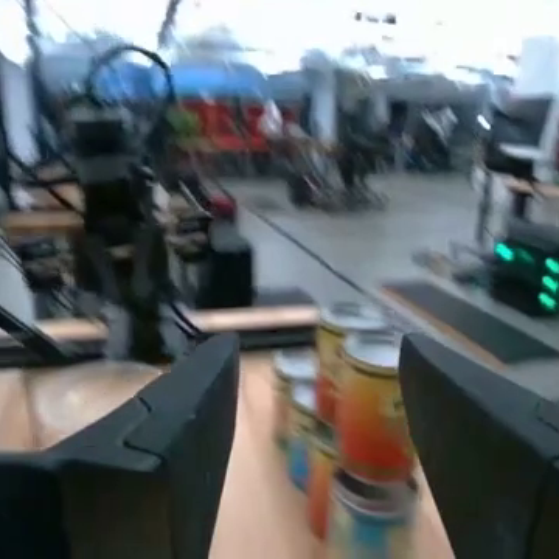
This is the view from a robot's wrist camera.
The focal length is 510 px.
Q1. The cans seen at 351,407: offset from the fingertips, in the hand frame? Use inches.
A1. Roughly 1.9 inches right, 6.3 inches down and 8.5 inches forward.

